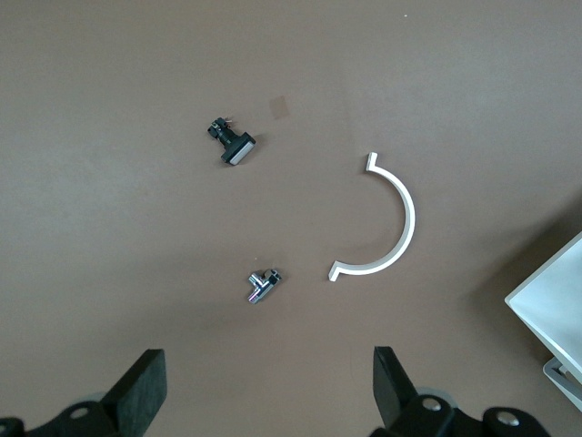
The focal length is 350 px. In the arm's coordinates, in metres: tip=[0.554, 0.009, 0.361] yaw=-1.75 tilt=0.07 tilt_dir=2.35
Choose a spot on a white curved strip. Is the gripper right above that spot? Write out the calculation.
White curved strip: pixel (340, 268)
Going straight down, the gripper lands at: (296, 228)
Gap right in the image: about 0.064 m
Gap up in the image: about -0.057 m
Image right, in the arm's axes = (cos(yaw), sin(yaw)) = (cos(-1.75), sin(-1.75)) = (-0.178, -0.984)
Image up, in the arm's axes = (-sin(yaw), cos(yaw)) = (0.984, -0.178)
Move = gap right * image right + gap up * image up = 0.064 * (-0.178, -0.984) + (-0.057) * (0.984, -0.178) = (-0.067, -0.053) m
New position = tip + move = (0.554, 0.009) + (-0.067, -0.053) = (0.487, -0.044) m
Length of the move = sqrt((-0.067)^2 + (-0.053)^2) = 0.085 m
Lined up (within 0.02 m)? 0.085 >= 0.02, so no
